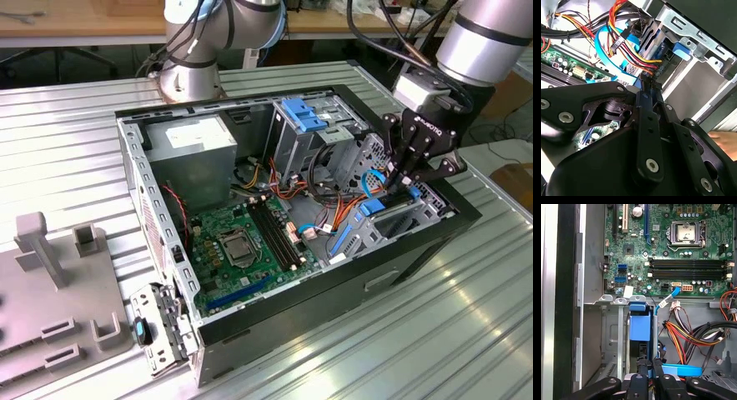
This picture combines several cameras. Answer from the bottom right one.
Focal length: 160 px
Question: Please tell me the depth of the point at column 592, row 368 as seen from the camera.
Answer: 254mm.

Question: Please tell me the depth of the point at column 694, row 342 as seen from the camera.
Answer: 245mm.

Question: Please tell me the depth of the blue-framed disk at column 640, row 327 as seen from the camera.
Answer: 172mm.

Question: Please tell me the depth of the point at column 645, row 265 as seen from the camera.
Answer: 298mm.

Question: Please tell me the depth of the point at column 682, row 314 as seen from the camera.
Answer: 319mm.

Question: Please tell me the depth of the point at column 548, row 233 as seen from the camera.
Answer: 349mm.

